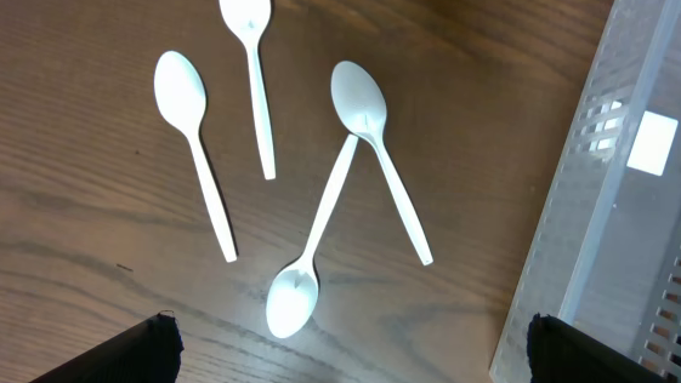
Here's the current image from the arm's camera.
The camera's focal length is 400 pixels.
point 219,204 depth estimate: 30.6 centimeters.
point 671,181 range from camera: 29.7 centimeters.
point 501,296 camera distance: 30.4 centimeters.
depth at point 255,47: 30.1 centimeters.
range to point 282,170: 30.6 centimeters.
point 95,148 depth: 30.8 centimeters.
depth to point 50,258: 31.1 centimeters.
